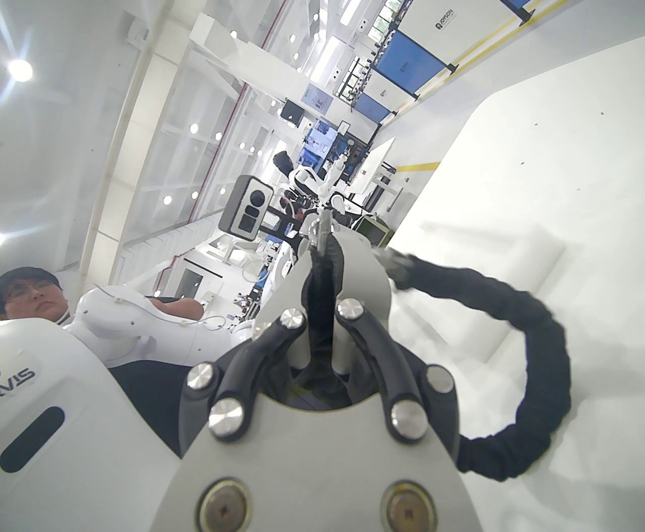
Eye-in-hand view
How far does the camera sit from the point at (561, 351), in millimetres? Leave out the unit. 164
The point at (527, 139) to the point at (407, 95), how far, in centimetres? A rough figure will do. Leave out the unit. 526
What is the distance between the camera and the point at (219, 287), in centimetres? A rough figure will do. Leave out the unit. 568
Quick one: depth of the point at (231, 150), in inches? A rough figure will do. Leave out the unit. 231
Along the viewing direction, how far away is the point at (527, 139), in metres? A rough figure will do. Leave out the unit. 0.37
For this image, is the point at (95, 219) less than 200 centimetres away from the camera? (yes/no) no
